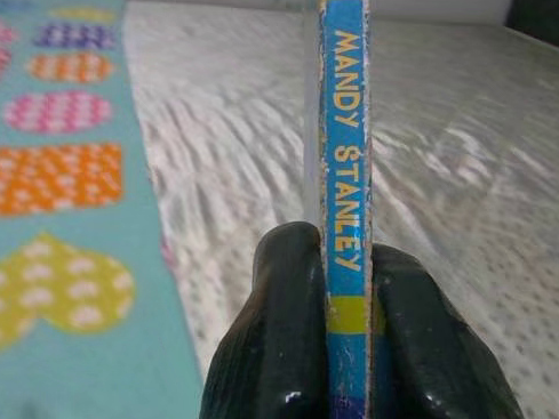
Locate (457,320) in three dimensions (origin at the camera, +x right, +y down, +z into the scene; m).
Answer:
(0.026, 0.016, 0.066)

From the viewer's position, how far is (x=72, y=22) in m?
0.931

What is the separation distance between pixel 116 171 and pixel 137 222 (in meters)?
0.097

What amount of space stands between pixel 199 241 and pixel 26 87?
0.412 m

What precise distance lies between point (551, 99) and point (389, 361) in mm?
1044

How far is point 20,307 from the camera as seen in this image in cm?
33.2

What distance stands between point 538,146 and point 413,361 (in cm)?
73.9

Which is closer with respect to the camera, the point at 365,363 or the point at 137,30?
the point at 365,363

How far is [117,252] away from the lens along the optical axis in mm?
391

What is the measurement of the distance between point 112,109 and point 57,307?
1.206ft

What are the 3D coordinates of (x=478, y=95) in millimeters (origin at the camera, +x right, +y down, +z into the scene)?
(379, -218, 872)

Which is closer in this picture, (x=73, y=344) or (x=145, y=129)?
(x=73, y=344)

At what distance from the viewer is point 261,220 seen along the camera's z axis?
0.449 metres

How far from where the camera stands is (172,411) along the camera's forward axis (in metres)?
0.270

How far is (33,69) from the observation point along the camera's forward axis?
0.714m

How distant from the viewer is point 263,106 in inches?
27.23

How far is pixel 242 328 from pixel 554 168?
0.684 m

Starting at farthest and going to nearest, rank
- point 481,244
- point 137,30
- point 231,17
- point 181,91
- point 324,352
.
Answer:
point 231,17, point 137,30, point 181,91, point 481,244, point 324,352

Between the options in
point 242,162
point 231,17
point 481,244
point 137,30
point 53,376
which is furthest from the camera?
point 231,17

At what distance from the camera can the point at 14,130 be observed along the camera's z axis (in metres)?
0.554

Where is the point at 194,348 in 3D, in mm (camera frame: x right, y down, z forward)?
(-57, 94, 315)

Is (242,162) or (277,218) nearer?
(277,218)

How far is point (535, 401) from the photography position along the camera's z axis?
299 mm
